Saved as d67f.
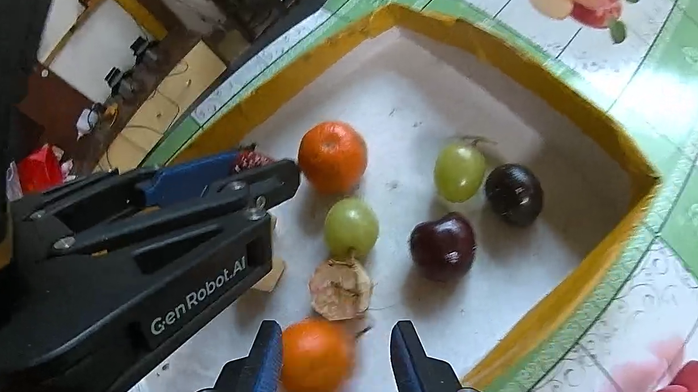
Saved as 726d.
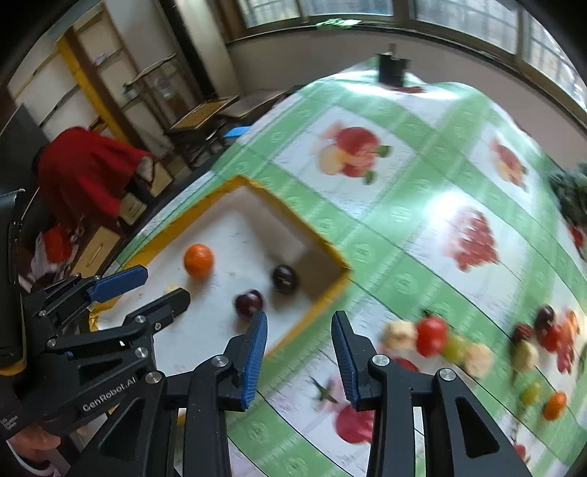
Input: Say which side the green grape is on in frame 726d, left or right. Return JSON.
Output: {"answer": "right"}
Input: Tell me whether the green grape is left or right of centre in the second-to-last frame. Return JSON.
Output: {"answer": "right"}
